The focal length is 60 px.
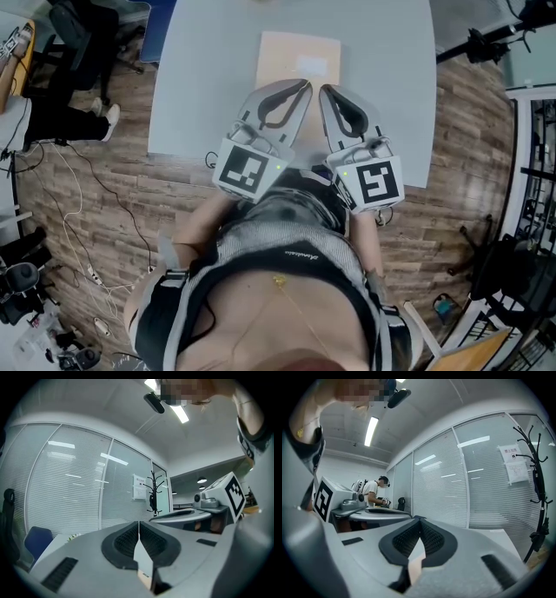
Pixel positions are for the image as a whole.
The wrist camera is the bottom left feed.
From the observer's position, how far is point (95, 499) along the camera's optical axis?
2.399 feet

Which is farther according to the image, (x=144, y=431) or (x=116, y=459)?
(x=144, y=431)

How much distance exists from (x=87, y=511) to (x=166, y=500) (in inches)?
78.05

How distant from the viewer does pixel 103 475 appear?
84.3cm

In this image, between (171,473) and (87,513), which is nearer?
(87,513)

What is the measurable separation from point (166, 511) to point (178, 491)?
401.8 cm

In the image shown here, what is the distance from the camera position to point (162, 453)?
7.470 feet

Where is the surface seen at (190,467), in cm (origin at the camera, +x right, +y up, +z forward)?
(167.1, 65.0, 162.7)

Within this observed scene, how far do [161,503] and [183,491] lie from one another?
4169 millimetres

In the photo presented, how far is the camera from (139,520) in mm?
1092

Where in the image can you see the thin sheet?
(143, 562)

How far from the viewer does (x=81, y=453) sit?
67.6 centimetres

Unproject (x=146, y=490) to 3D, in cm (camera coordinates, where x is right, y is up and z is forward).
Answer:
(19.0, -4.3, 133.0)

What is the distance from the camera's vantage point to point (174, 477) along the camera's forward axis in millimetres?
2144

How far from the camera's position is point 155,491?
3.462ft

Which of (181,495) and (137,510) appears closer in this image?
(137,510)

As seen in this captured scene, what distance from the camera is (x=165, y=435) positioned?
1.88 meters

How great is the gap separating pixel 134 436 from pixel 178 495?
17.257 ft
